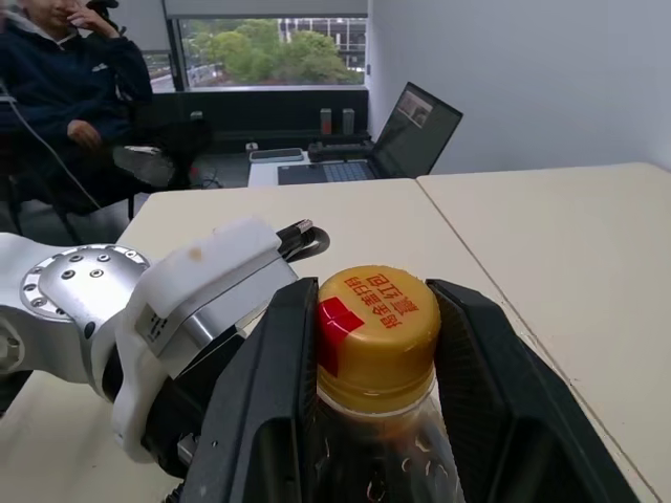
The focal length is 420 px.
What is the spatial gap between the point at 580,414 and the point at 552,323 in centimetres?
31.6

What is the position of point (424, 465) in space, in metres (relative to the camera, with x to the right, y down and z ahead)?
(0.021, 0.049, 0.094)

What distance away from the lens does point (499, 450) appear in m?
0.064

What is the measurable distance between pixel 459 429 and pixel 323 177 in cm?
85.9

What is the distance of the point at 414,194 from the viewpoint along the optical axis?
0.543 m

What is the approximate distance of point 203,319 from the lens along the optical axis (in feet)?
0.359

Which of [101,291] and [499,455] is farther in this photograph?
[101,291]

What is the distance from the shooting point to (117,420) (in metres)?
0.157

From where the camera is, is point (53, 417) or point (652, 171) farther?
point (652, 171)

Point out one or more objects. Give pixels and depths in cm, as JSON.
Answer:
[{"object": "yellow cap", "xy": [375, 320], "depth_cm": 8.3}, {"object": "seated person", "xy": [63, 63], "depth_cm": 102.1}]

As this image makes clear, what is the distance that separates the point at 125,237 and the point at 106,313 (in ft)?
1.018

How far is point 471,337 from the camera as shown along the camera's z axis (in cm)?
7.3

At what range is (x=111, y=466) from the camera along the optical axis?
240 mm

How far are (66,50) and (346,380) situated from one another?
1271 millimetres

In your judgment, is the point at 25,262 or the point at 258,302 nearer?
the point at 258,302

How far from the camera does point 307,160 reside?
94.4cm

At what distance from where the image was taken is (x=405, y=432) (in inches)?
3.60

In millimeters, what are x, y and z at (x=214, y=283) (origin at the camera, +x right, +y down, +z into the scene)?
(-32, 9, 113)
